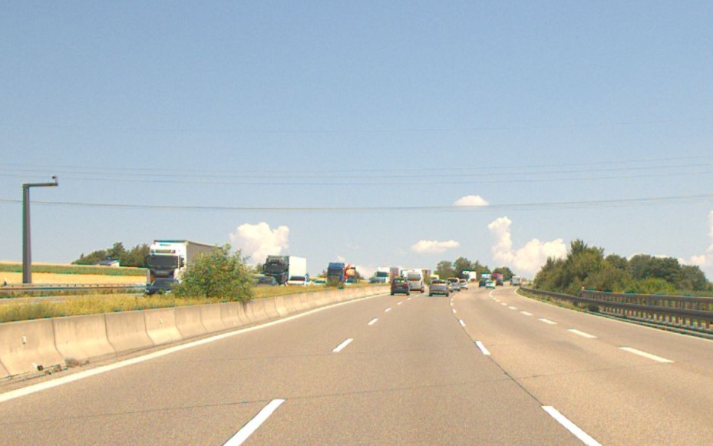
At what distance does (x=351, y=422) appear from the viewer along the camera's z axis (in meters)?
13.8

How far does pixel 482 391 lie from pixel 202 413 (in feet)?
16.6

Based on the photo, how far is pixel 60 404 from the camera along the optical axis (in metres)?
15.6

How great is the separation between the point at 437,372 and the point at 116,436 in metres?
10.5

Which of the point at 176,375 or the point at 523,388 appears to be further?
the point at 176,375

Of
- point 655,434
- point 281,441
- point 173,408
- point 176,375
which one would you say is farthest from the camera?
point 176,375

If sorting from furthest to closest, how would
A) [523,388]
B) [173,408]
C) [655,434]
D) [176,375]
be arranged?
1. [176,375]
2. [523,388]
3. [173,408]
4. [655,434]

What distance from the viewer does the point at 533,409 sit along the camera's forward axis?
609 inches

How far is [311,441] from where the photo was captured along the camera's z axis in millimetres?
12134

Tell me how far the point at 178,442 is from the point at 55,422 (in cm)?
205

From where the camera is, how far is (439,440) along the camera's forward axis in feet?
40.4

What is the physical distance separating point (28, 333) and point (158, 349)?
760 cm

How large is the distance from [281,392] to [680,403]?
18.1 feet

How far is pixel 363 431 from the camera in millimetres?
12971

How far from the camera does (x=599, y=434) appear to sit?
12.8 m

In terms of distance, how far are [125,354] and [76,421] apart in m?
12.0

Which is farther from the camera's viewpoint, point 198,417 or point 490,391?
point 490,391

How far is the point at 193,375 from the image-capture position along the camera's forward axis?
20399mm

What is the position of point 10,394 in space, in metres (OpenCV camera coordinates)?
(-4.61, 2.19, 16.75)

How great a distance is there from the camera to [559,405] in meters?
16.1

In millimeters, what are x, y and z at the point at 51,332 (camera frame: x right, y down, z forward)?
(-5150, 1771, 21200)

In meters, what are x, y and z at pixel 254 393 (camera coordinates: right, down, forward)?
(-1.42, 2.27, 17.30)
